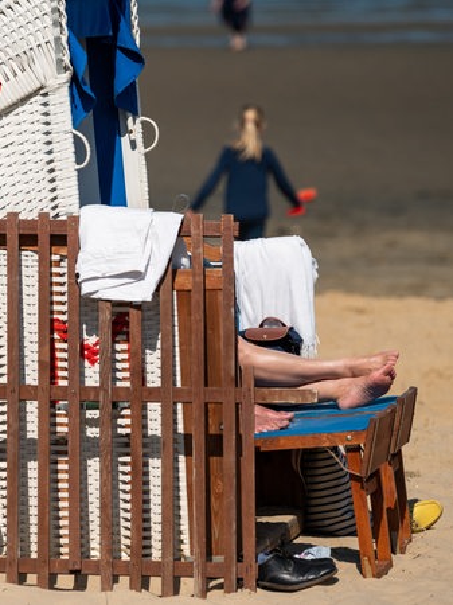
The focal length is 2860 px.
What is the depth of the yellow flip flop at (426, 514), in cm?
1391.4
